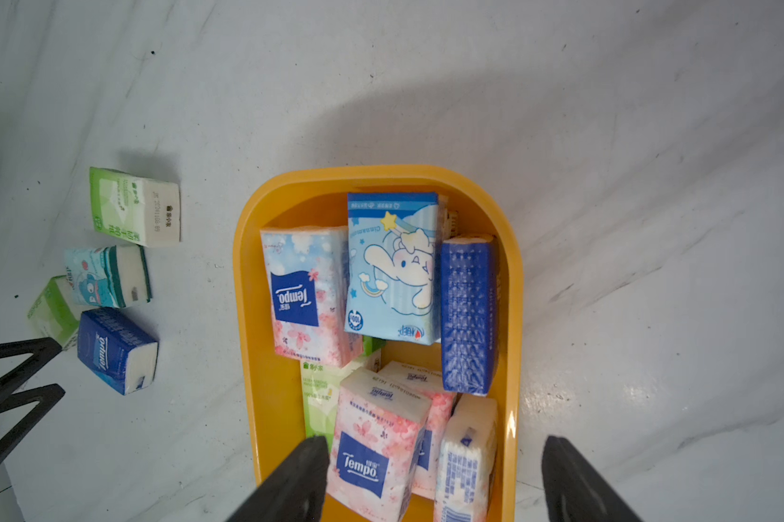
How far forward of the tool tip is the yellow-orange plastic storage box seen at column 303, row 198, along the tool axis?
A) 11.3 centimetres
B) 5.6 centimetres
A
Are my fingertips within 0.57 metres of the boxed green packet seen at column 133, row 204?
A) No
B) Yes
B
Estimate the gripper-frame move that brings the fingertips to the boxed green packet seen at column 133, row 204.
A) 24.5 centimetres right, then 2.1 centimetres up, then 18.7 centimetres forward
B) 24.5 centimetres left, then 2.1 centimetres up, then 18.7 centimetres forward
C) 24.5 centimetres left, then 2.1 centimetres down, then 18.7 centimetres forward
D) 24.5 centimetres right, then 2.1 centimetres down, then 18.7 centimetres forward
B
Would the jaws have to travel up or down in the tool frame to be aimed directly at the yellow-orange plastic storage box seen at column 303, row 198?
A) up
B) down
A
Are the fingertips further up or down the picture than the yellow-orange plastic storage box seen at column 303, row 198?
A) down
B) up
A
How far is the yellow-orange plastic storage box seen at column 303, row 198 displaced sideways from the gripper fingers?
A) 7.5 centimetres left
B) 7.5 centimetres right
A
